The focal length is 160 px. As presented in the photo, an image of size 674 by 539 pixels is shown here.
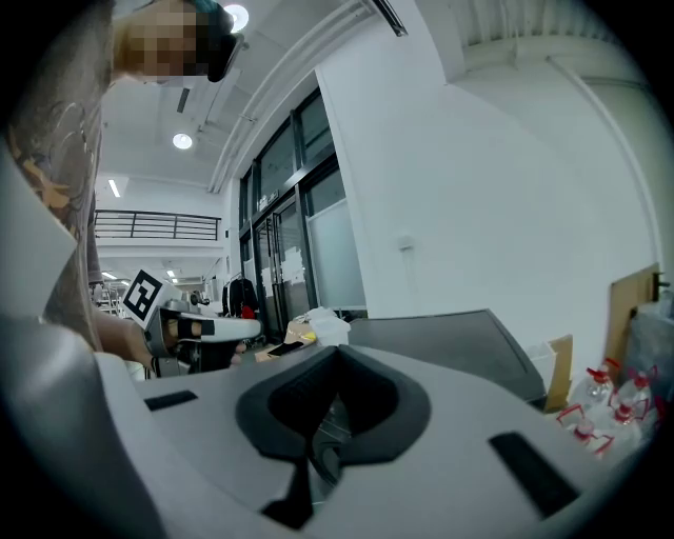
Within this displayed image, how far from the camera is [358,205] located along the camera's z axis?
4.009ft

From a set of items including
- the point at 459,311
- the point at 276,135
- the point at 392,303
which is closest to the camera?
the point at 459,311

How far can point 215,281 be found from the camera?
12.674 ft

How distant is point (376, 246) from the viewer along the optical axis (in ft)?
3.770

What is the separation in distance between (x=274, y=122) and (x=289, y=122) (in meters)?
0.330

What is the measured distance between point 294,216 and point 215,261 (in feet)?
12.874

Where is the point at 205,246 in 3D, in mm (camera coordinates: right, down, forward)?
(-3738, -548, 3815)

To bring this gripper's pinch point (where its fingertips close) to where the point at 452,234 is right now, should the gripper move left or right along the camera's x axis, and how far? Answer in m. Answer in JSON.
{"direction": "right", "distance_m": 0.698}

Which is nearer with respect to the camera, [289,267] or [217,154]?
[289,267]

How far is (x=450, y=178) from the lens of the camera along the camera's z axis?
0.779 meters

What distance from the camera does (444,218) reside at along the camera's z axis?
0.832m

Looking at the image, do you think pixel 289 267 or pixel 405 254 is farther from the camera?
pixel 289 267

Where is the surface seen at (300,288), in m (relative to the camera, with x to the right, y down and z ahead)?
(-0.501, 0.329, 2.218)

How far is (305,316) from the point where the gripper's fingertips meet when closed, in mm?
1594

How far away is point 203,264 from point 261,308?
304.9cm

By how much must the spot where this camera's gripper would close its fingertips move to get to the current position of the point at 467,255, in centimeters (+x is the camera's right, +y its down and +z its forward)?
(76.5, -11.4, 65.8)

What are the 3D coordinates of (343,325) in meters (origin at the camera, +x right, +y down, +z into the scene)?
(0.020, 0.147, 0.373)

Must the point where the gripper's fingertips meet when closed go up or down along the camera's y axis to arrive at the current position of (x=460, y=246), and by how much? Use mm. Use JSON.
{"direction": "up", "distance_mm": 164}

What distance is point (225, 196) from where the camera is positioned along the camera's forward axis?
409.1 centimetres

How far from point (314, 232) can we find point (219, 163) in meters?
3.830

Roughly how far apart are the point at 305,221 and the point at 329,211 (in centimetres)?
41.1

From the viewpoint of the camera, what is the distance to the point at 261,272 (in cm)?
304.5

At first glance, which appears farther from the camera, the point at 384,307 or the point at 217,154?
the point at 217,154

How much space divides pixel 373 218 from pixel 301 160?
6.476ft

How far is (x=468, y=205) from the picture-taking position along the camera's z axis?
0.735m

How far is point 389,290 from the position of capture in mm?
1102

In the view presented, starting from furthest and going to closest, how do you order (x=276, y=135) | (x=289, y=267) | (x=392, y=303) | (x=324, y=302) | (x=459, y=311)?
(x=276, y=135)
(x=289, y=267)
(x=324, y=302)
(x=392, y=303)
(x=459, y=311)
